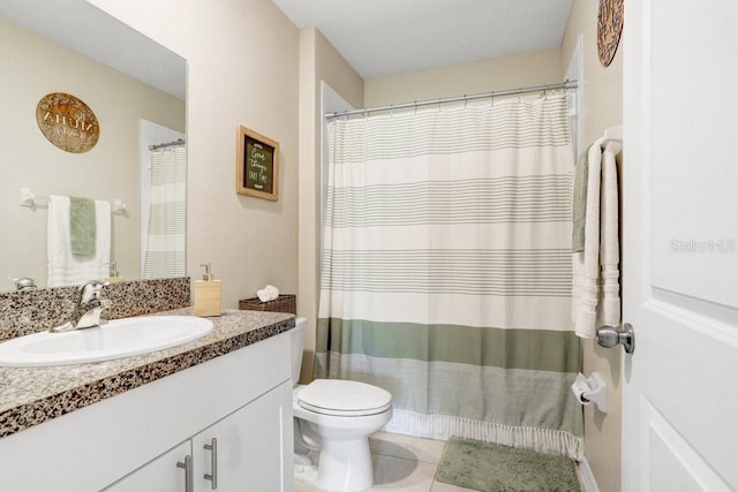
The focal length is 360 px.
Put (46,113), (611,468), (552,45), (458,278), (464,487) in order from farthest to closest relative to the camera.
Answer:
(552,45)
(458,278)
(464,487)
(611,468)
(46,113)

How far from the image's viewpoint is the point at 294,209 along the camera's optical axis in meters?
2.27

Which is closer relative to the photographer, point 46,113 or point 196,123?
point 46,113

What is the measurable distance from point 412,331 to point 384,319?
0.58ft

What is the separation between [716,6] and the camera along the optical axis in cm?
48

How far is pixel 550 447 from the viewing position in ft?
6.27

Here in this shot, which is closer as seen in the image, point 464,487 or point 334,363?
point 464,487

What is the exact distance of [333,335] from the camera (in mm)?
2281

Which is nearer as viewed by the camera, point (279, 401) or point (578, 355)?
point (279, 401)

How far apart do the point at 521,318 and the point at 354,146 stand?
1402 mm

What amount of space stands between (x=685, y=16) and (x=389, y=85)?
2.64 meters

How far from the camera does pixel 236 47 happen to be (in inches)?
69.6

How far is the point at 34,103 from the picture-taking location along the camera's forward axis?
1.00 m

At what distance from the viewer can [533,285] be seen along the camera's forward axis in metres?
1.93

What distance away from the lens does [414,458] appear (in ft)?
6.31

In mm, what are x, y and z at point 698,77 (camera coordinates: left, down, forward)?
(-471, -241, 521)

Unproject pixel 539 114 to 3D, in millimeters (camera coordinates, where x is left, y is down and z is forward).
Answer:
(-901, -696, 1929)

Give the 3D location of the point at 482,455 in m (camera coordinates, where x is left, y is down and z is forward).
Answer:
(-0.59, 1.09, 1.90)

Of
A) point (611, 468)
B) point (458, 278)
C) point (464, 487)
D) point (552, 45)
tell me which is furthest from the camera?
point (552, 45)

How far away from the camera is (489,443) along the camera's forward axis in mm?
2012

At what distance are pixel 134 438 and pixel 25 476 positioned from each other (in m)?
0.17

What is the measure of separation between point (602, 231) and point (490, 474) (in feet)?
4.12

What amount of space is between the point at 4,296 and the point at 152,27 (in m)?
1.05
